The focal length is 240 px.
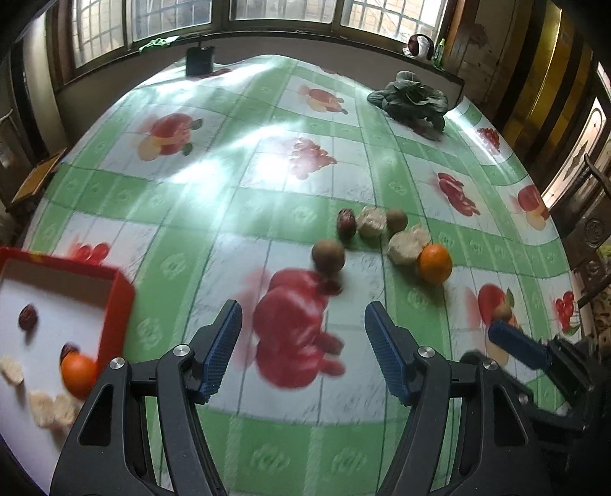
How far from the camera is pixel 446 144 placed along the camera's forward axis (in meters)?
0.38

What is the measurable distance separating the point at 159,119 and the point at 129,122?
52 millimetres

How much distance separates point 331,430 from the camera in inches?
4.53

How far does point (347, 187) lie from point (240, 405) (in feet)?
0.73

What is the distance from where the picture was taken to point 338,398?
128mm

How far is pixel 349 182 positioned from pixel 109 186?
284 millimetres

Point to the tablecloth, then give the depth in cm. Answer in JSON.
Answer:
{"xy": [229, 198], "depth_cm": 21.7}

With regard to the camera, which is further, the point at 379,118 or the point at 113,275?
the point at 379,118

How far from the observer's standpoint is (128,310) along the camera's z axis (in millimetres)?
136

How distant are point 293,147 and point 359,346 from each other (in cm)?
23.9

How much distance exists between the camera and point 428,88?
1.241 feet

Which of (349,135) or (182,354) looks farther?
(349,135)

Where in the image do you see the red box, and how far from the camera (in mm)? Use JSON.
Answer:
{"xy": [118, 301], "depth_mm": 124}

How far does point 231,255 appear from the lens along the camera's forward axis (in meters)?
0.18

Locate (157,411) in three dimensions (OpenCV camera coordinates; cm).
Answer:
(-9.6, 10.6, 10.5)

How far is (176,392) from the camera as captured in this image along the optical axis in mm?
54

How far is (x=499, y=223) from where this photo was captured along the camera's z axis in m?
0.26

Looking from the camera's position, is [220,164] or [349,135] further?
[349,135]

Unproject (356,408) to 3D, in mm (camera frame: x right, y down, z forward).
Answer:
(35, 103, 125)
